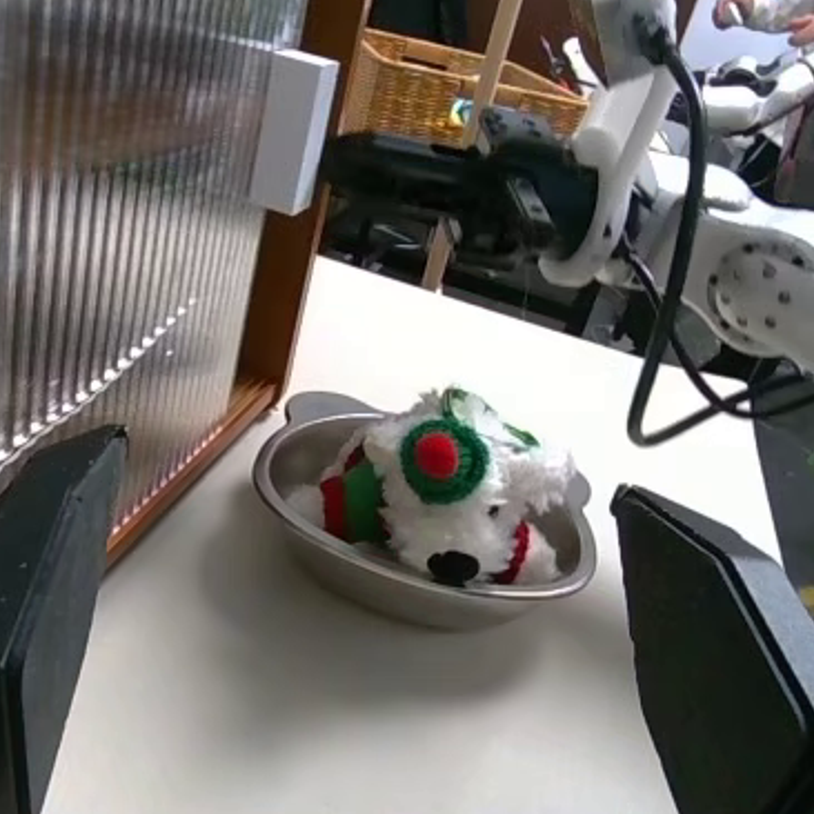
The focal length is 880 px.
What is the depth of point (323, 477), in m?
0.397
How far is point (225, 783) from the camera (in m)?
0.274
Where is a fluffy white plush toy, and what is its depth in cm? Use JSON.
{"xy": [441, 483], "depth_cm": 32.9}
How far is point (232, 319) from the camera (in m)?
0.371
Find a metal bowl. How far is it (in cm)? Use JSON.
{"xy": [323, 421], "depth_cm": 40.7}
